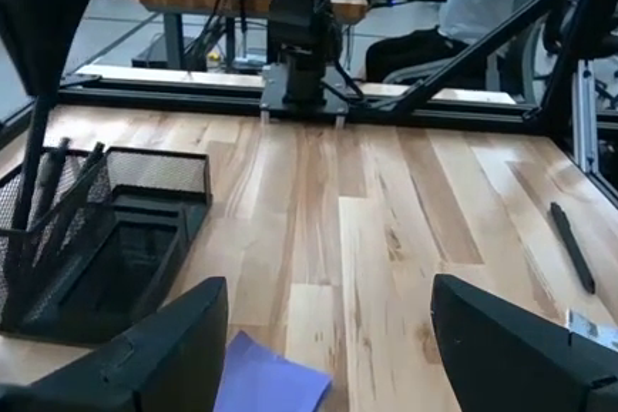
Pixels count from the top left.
Relative to my fingers, the organizer seen at (86, 284) is on my left.
To be level with the purple notepad, the gripper must still advance 16 centimeters.
For the fingers to line up with the purple notepad, the hand should shift 3 centimeters left.
The approach-axis offset between the TCP and the organizer seen at (86, 284) is 22 centimeters.
